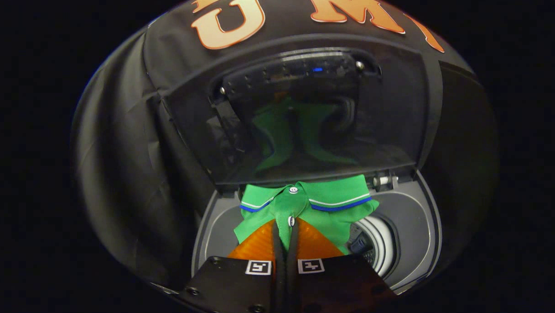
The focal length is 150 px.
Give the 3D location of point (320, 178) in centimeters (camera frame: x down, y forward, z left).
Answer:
(3.9, 22.1, -6.7)

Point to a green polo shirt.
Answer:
[308, 207]

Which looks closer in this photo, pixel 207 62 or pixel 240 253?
pixel 240 253

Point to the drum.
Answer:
(376, 246)

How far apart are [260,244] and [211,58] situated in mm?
652

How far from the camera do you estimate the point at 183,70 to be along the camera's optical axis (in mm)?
429

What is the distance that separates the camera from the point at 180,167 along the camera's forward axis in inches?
23.04

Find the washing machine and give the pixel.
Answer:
(413,223)

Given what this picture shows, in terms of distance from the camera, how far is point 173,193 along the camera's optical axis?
1.701 feet

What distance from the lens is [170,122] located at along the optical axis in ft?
1.613

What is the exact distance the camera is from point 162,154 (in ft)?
1.569

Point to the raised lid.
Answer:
(300, 123)

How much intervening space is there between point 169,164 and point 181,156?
0.265 ft

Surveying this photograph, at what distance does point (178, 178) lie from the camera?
56.9cm

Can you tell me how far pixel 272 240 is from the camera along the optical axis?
0.313ft

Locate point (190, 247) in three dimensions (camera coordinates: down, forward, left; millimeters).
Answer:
(492, 460, 423)

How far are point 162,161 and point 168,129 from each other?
0.158 meters

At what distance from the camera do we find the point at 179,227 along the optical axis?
0.475m

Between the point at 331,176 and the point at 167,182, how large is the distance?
2.088ft
